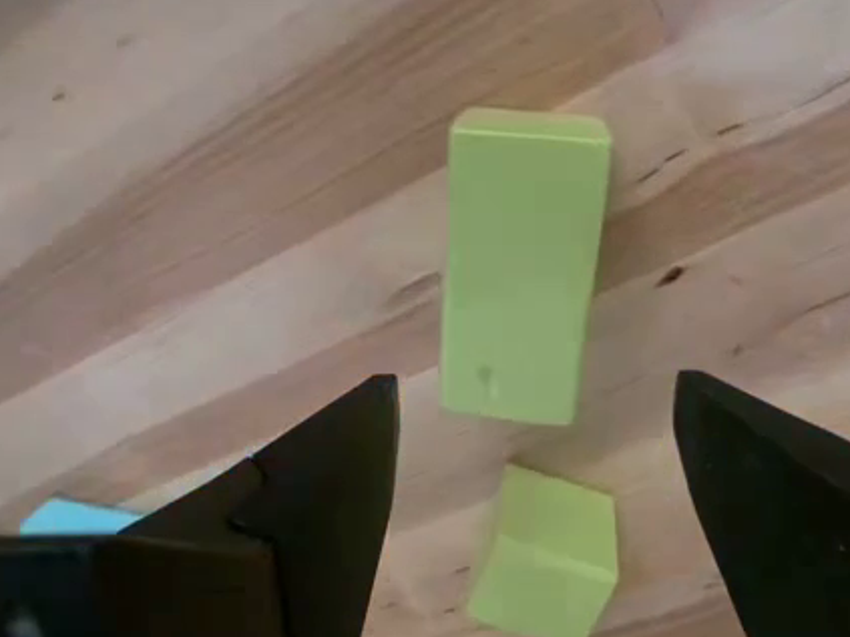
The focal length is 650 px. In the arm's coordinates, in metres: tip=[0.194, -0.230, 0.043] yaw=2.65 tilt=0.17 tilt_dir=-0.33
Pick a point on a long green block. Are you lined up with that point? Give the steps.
Long green block: pixel (523, 266)
Spot straight below the gripper: (555, 338)
Error right in the image ≈ -0.007 m
Error up in the image ≈ 0.015 m
Image right, in the arm's axes = (cos(yaw), sin(yaw)) = (cos(2.65), sin(2.65)) = (-0.882, 0.472)
Image up, in the arm's axes = (-sin(yaw), cos(yaw)) = (-0.472, -0.882)
Move = error right × image right + error up × image up = -0.007 × (-0.882, 0.472) + 0.015 × (-0.472, -0.882) = (-0.001, -0.017) m
New position = tip + move = (0.194, -0.230) + (-0.001, -0.017) = (0.193, -0.247) m
Distance to move = √((-0.001)² + (-0.017)²) = 0.017 m
Lined up (within 0.02 m)? 0.017 < 0.02, so yes
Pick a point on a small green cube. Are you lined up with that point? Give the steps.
Small green cube: pixel (545, 557)
Spot straight below the gripper: (555, 338)
Error right in the image ≈ 0.000 m
Error up in the image ≈ -0.059 m
Image right, in the arm's axes = (cos(yaw), sin(yaw)) = (cos(2.65), sin(2.65)) = (-0.882, 0.472)
Image up, in the arm's axes = (-sin(yaw), cos(yaw)) = (-0.472, -0.882)
Move = error right × image right + error up × image up = 0.000 × (-0.882, 0.472) + (-0.059) × (-0.472, -0.882) = (0.028, 0.052) m
New position = tip + move = (0.194, -0.230) + (0.028, 0.052) = (0.222, -0.178) m
Distance to move = √(0.028² + 0.052²) = 0.059 m
Lined up (within 0.02 m)? 0.059 ≥ 0.02, so no
